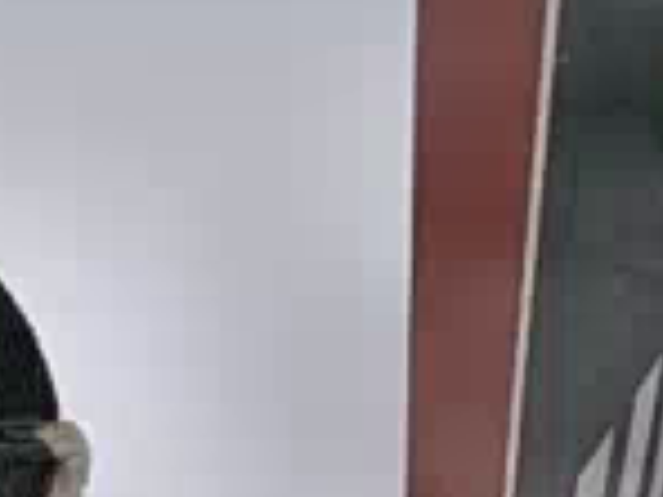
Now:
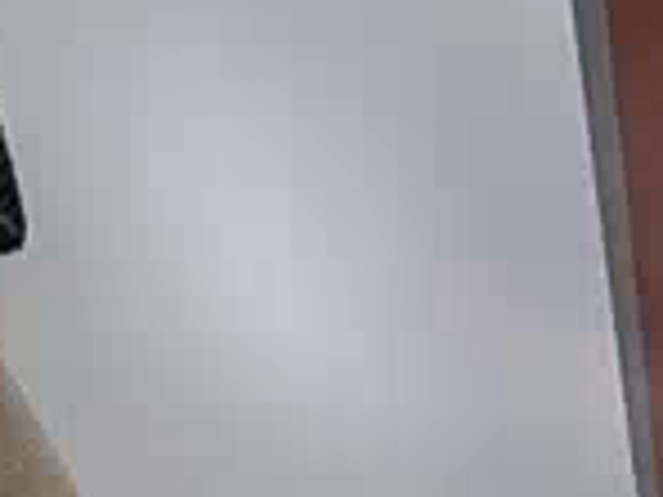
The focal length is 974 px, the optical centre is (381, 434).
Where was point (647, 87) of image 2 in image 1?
[435, 316]
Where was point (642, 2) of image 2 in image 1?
[440, 246]
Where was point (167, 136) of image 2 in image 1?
[157, 366]
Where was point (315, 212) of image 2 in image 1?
[231, 424]
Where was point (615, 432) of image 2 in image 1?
out of view
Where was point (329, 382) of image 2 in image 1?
out of view
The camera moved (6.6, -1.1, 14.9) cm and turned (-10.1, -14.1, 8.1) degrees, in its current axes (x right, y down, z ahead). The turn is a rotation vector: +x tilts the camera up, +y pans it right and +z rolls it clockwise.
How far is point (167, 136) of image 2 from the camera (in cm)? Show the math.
Same point in image 1: (157, 366)
Lens distortion: small
Corrected for the turn = (157, 366) rotated by (10.1, 14.1, -8.1) degrees = (378, 209)
Disparity in x = 378 - 167 = 211 px
Pixels from centre = 378 - 381 = -3 px
Depth = (focal length · move right - pixels from centre · move ahead) / disparity = (974 · 6.6 - (-3) · 14.9) / 211 = (6428.4 - (-44.7)) / 211 = 6473.1 / 211 = 30.7 cm
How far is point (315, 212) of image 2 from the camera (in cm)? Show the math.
Same point in image 1: (231, 424)
Lens distortion: small
Corrected for the turn = (231, 424) rotated by (10.1, 14.1, -8.1) degrees = (459, 255)
Disparity in x = 459 - 315 = 144 px
Pixels from centre = 459 - 381 = 78 px
Depth = (focal length · move right - pixels from centre · move ahead) / disparity = (974 · 6.6 - 78 · 14.9) / 144 = (6428.4 - 1162.2) / 144 = 5266.2 / 144 = 36.6 cm
